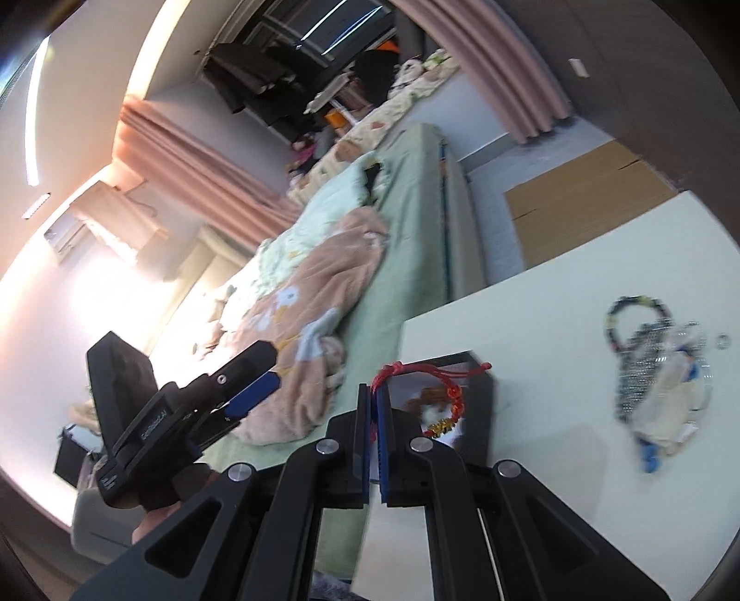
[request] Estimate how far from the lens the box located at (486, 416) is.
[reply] 8.6 in
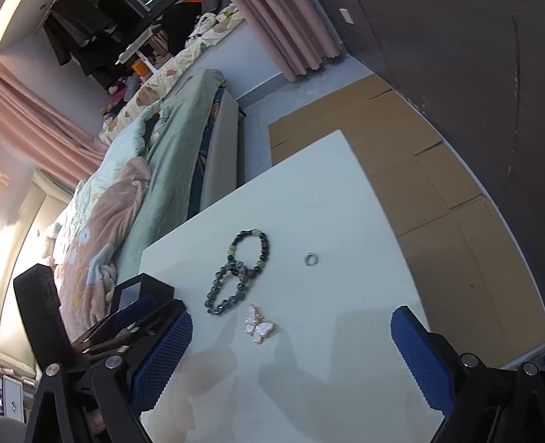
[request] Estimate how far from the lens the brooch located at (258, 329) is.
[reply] 9.2 in
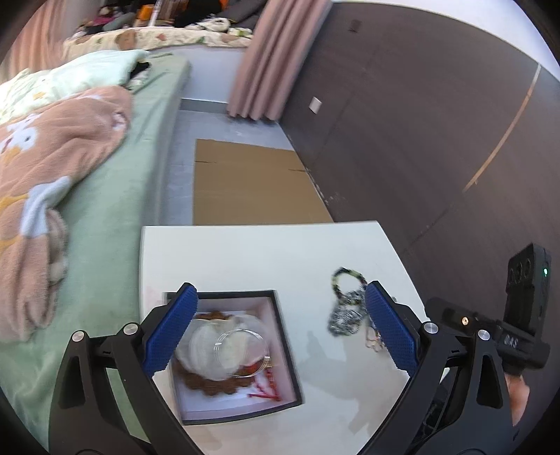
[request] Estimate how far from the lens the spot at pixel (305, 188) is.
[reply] 47.9 in
